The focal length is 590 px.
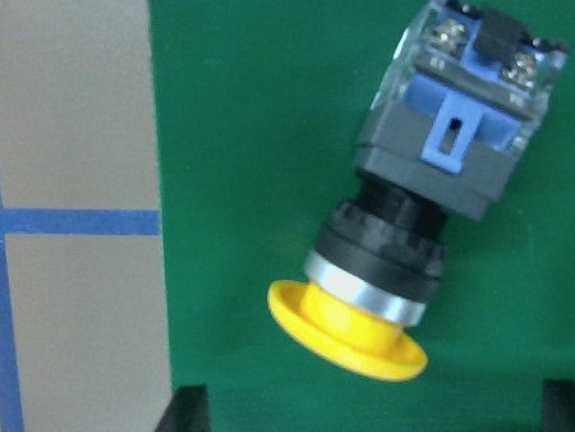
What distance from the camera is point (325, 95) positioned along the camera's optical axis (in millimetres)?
149

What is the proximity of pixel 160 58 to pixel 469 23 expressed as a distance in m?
0.077

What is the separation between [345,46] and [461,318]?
0.253 ft

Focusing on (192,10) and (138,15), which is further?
(138,15)

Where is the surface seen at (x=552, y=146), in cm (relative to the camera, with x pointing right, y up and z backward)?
(6.6, 1.7, -14.4)

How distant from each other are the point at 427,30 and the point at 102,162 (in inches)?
5.89

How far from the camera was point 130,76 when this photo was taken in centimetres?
22.4

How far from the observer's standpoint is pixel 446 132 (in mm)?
123

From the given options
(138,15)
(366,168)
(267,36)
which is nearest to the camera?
(366,168)

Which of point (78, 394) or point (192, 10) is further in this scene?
point (78, 394)

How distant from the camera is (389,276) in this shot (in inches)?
4.98

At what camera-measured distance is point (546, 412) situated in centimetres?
14.3

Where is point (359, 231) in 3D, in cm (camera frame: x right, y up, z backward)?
(1.6, -0.3, -12.8)

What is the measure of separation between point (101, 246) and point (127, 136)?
45 millimetres

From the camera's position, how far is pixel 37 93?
0.230 m

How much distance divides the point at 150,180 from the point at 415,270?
134 mm

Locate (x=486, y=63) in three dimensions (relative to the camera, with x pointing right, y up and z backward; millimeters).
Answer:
(42, 32, -121)

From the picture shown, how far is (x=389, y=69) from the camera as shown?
14.0cm

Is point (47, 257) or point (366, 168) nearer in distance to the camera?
point (366, 168)

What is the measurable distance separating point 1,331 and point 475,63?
218 mm

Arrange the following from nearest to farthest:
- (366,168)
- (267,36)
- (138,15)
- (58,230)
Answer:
(366,168)
(267,36)
(138,15)
(58,230)

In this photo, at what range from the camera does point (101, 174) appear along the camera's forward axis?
0.233m

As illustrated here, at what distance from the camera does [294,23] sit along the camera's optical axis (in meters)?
0.147
